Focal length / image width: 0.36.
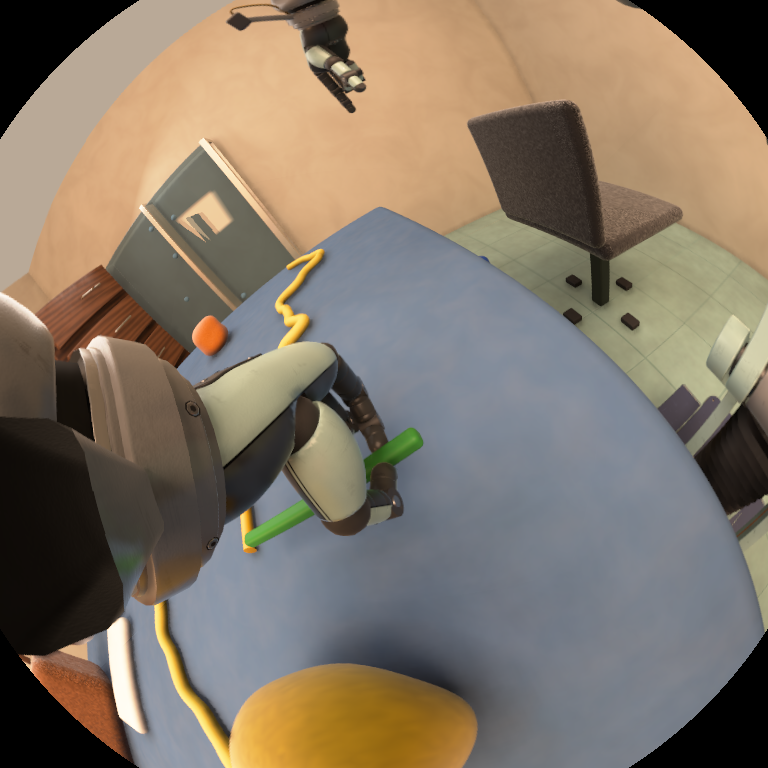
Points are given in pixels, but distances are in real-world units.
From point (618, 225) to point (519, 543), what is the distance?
930 millimetres

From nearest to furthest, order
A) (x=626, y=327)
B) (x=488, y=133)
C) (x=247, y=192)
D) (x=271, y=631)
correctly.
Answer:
(x=271, y=631)
(x=488, y=133)
(x=626, y=327)
(x=247, y=192)

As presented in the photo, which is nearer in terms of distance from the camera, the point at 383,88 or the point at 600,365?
the point at 600,365

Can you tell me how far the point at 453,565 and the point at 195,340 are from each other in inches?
37.38

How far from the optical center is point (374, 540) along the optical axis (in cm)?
20.0

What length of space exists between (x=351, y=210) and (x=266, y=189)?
703mm

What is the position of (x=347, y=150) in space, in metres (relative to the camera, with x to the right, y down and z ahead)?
(-0.273, -1.749, 1.521)

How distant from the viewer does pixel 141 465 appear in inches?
1.16

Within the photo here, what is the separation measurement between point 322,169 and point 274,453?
2274 mm

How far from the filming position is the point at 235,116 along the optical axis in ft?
3.620

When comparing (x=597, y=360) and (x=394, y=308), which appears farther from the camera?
(x=394, y=308)

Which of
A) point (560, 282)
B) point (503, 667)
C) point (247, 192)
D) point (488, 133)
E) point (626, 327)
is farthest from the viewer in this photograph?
point (247, 192)

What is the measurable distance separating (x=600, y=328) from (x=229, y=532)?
4.458 feet

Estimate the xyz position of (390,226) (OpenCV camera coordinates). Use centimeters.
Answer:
(1.8, -44.4, 68.7)

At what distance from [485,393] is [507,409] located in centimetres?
2.7

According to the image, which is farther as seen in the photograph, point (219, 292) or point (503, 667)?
point (219, 292)

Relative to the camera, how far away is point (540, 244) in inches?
56.24

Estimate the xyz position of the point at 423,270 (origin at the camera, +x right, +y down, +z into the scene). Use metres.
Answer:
(0.066, -0.188, 0.426)

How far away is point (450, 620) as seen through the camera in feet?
0.437

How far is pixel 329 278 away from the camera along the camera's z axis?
25.19 inches

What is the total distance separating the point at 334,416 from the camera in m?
0.095

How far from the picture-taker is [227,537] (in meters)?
0.281

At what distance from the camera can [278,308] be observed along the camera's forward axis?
2.078 ft
